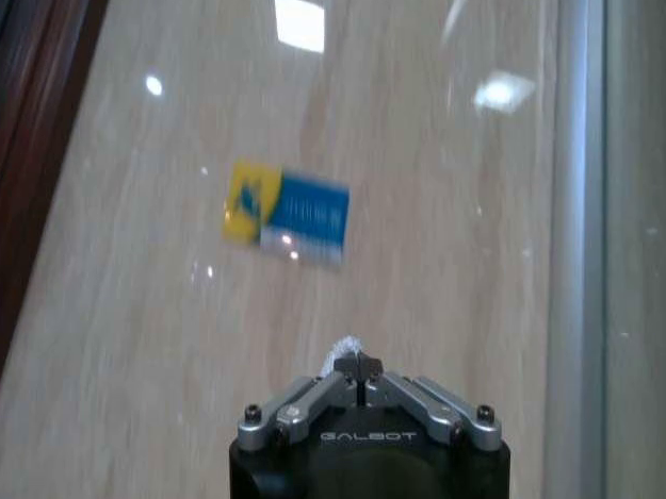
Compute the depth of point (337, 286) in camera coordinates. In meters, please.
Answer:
I'd estimate 0.349 meters.
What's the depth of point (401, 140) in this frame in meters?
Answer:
I'd estimate 0.382 meters.
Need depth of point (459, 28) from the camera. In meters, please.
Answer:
About 0.414 meters.
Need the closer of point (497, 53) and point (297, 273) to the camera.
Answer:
Point (297, 273) is closer to the camera.
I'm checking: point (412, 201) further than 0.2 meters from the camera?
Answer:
yes
